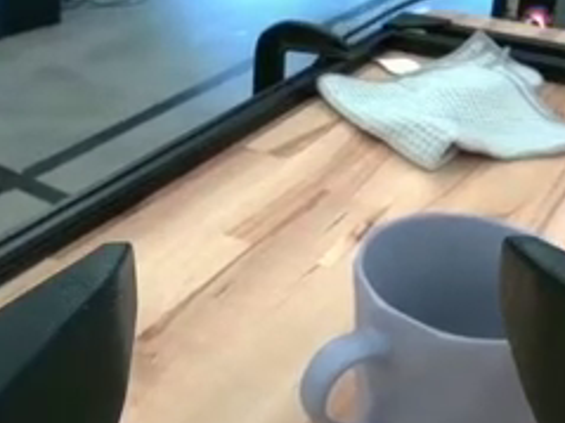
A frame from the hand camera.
- In the actual world, the point at 202,275 is how far from the point at 542,10 in m? Round it. Answer in JSON.
- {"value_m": 2.2}
- Is the point at 221,228 out past 0.22 m from the camera? Answer in JSON.
- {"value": true}
- Depth reading at the point at 180,400 in m? Round it. Answer in JSON.
- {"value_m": 0.4}
- Please determine whether the point at 128,133 is closer to the camera than the point at 152,3. Answer in JSON.
- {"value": true}
- How far does the point at 542,10 lie from the point of view of this shot in m? Round it. Answer in JSON.
- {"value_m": 2.4}
- closer to camera: the point at 161,46 or the point at 202,275? Answer in JSON.
- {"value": "point at 202,275"}
